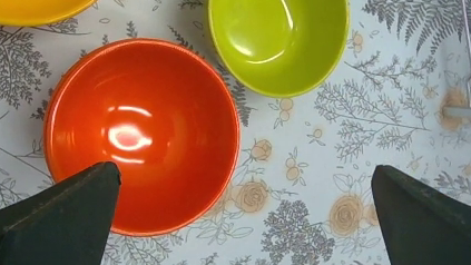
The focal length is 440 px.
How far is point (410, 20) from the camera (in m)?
0.424
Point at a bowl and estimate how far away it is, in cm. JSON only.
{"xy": [141, 104], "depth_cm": 28.7}
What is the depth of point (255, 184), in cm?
36.2
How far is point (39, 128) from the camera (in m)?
0.282
